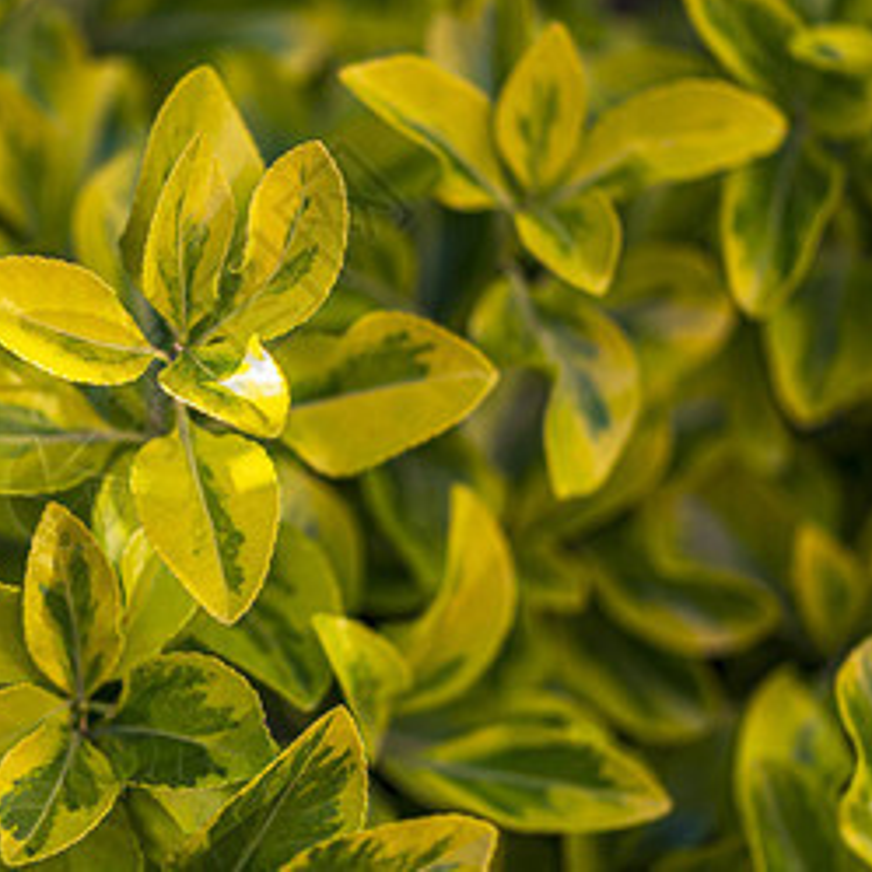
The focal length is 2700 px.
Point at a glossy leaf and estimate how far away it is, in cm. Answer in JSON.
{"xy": [54, 316], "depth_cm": 39.7}
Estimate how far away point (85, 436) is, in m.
0.417
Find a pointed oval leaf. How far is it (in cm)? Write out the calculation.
Pixel: (534, 779)
Edges: (386, 765), (667, 796)
Apparent size = sqrt((667 - 386)^2 + (796 - 765)^2) = 283 px
Actual size ≈ 4.7 cm
Distance from the camera = focal length * actual size / apparent size = 2700 * 4.7 / 283 = 44.8 cm
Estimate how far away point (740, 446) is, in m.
0.524
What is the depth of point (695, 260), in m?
0.492
